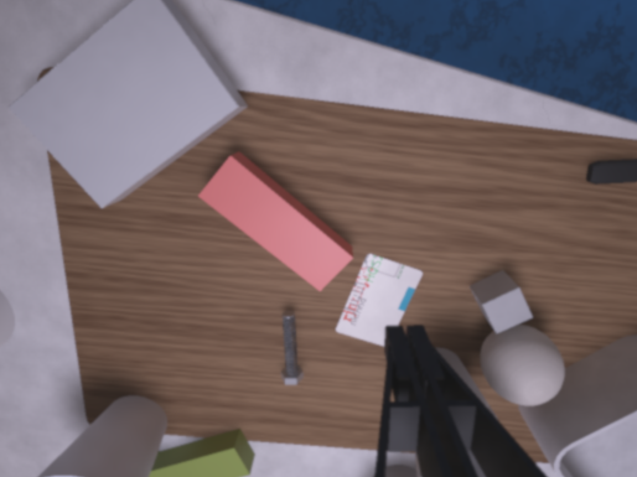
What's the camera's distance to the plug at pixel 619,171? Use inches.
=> Around 10.4 inches.
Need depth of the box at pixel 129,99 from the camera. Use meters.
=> Around 0.255 meters.
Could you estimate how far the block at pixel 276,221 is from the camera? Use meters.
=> Around 0.283 meters.
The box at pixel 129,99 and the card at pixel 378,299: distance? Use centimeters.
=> Around 25.2 centimeters.
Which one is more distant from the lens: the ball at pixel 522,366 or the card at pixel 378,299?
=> The card.
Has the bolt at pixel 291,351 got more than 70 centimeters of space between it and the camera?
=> No.
